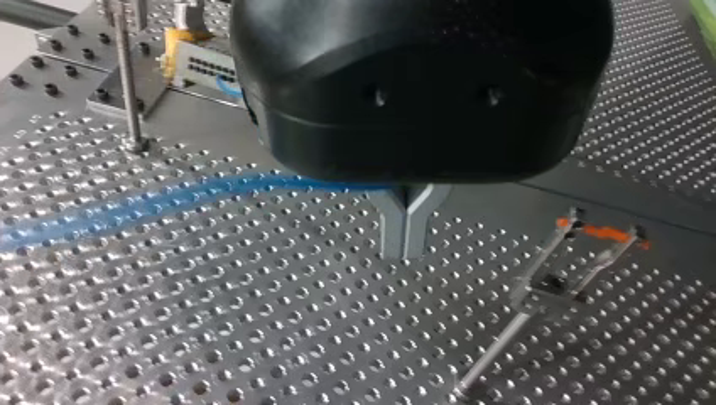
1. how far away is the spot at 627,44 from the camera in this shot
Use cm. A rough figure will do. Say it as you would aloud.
seventy-five centimetres
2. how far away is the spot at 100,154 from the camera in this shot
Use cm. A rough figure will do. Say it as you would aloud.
forty-one centimetres
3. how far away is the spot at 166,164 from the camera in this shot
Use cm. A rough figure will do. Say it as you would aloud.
forty-one centimetres
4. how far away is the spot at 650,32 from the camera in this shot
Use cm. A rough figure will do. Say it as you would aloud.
eighty centimetres
